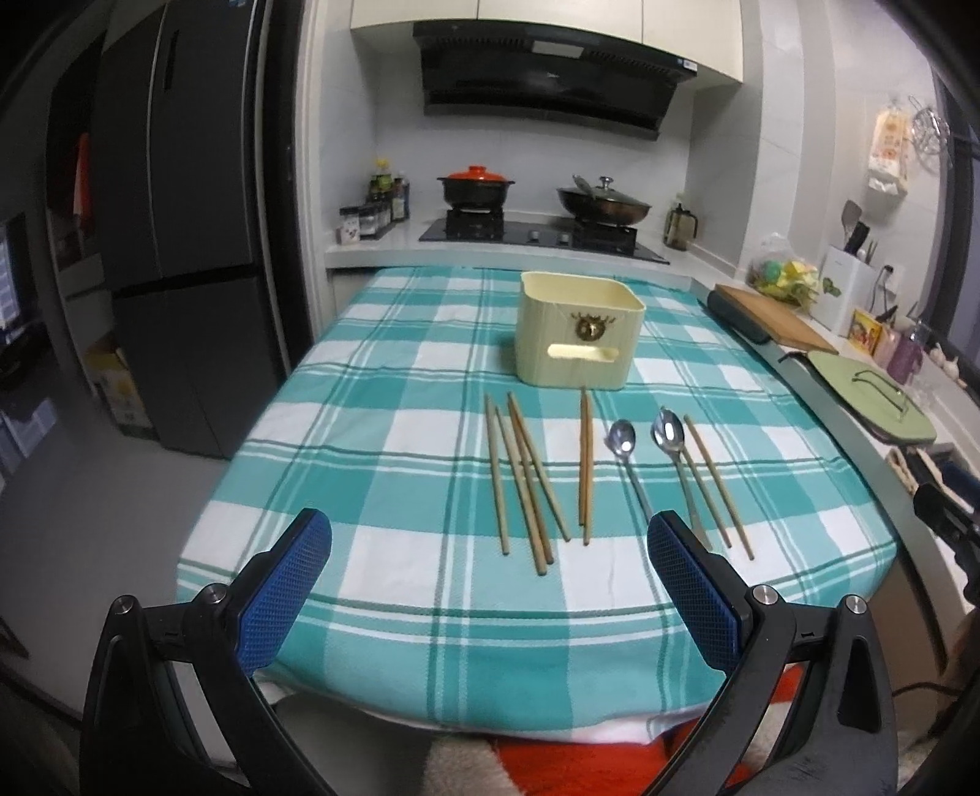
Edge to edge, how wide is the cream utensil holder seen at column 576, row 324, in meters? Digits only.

0.160

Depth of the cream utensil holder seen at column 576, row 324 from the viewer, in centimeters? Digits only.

45.5

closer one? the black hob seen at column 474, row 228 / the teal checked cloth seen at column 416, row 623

teal checked cloth

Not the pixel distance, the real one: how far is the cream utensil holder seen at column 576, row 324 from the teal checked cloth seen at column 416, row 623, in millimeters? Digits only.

374

